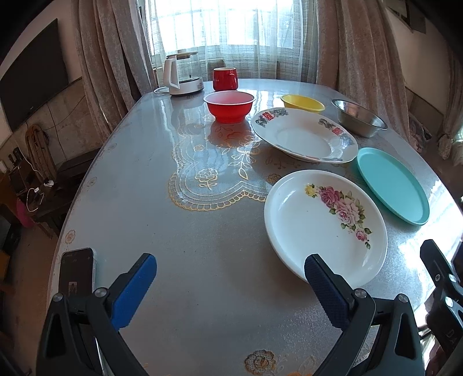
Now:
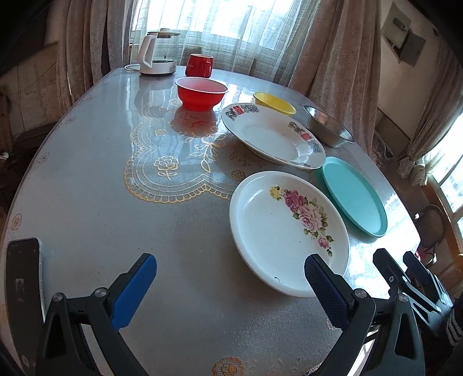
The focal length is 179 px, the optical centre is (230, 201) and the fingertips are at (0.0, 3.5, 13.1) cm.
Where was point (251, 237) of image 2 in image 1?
[288, 235]
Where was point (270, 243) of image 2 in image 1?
[307, 240]
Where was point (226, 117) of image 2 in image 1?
[257, 125]
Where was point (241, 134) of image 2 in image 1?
[273, 139]
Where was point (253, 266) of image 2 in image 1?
[289, 262]
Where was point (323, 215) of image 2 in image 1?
[359, 207]
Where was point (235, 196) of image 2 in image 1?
[269, 198]
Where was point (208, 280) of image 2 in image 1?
[247, 278]
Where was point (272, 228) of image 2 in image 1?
[309, 225]
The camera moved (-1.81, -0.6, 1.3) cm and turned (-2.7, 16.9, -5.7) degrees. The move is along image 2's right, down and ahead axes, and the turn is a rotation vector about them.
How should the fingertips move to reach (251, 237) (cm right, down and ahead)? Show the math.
Match in image 1: (288, 235)
Lens distortion: too large to triangulate
Depth ≈ 17.3 cm
Right of the camera = (x − centre x) × depth / focal length = (251 − 230) × 17.3 / 179 = 2.0 cm
Down from the camera = (y − centre y) × depth / focal length = (237 − 201) × 17.3 / 179 = 3.5 cm
Offset = (right, down, depth) − fingertips = (2.0, 3.5, 17.3) − (0.0, 3.5, 13.1) = (2.0, 0.0, 4.2) cm
Between the fingers? no
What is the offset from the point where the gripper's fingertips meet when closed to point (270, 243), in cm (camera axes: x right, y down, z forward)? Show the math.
Match in image 1: (307, 240)
Lens distortion: too large to triangulate
Depth ≈ 17.6 cm
Right of the camera ≈ 4.1 cm
Down from the camera ≈ 4.3 cm
Offset = (right, down, depth) − fingertips = (4.1, 4.3, 17.6) − (0.0, 3.5, 13.1) = (4.1, 0.8, 4.5) cm
Between the fingers? no
